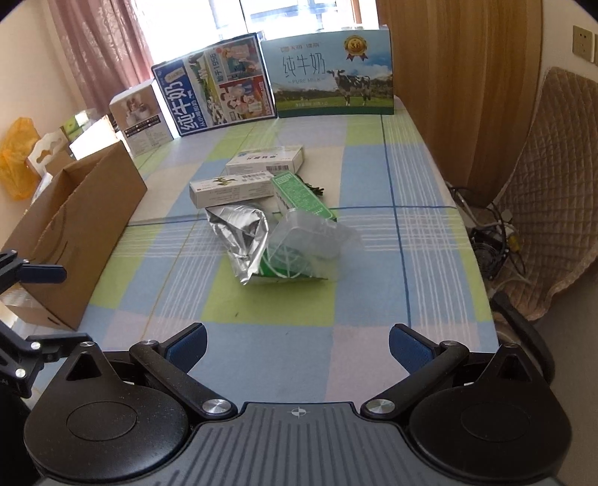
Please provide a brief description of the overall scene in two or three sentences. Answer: The scene is an indoor room in which a table covered with a blue, green and white checked cloth extends towards a bright window. Small cartons, a silver packet and translucent plastic lie near the middle of the table, while larger printed cartons stand at the far end and an open brown box sits on the left. A pink curtain hangs at the upper left, a chair with a patterned cover stands on the right, and the black jaws of a gripper occupy the foreground.
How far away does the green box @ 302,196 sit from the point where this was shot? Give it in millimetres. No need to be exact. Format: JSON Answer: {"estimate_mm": 313}
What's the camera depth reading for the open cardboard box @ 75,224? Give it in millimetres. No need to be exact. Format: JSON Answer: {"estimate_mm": 322}
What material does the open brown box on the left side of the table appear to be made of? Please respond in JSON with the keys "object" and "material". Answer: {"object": "open brown box", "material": "cardboard"}
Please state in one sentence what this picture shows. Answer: The picture shows a table with a checked covering, on which several boxes and a small pile of packages rest, viewed from above a dark two-fingered gripper.
